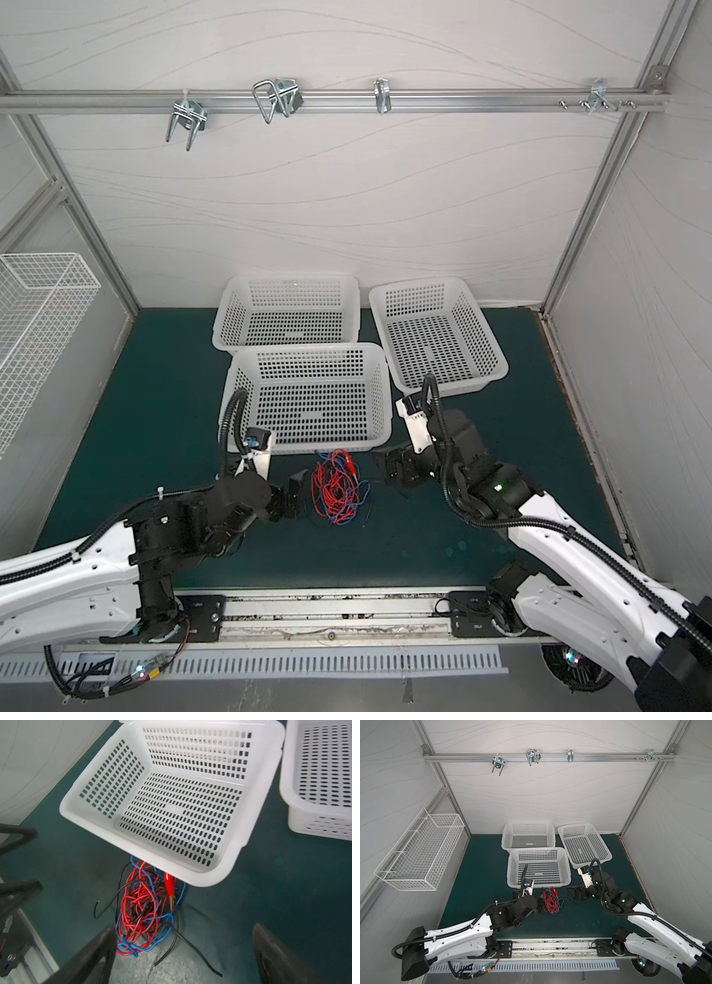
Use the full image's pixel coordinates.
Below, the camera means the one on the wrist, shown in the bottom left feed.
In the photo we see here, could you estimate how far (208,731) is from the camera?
268mm

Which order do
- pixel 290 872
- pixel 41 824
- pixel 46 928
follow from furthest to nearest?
1. pixel 41 824
2. pixel 46 928
3. pixel 290 872

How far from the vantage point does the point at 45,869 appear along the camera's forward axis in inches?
16.14

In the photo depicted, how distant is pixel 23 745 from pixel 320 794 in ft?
2.674

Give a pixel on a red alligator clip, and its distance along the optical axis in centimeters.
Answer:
(169, 888), 24.4 centimeters

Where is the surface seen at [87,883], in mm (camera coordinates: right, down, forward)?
(-197, 65, 347)

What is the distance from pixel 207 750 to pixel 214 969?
0.361m

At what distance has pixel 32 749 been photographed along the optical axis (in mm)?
509

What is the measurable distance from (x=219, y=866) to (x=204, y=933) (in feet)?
0.415

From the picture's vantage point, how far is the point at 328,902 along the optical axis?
19.8cm

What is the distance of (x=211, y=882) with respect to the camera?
6.29 inches

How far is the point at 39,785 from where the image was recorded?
555 mm

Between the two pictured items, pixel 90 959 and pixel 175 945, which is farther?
pixel 175 945

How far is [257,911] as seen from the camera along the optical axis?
0.222m

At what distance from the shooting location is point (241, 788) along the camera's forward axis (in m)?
0.303

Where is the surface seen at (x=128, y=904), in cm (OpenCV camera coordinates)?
(-8.1, 8.4, 26.3)

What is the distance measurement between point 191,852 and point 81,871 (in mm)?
270

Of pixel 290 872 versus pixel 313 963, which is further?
pixel 290 872
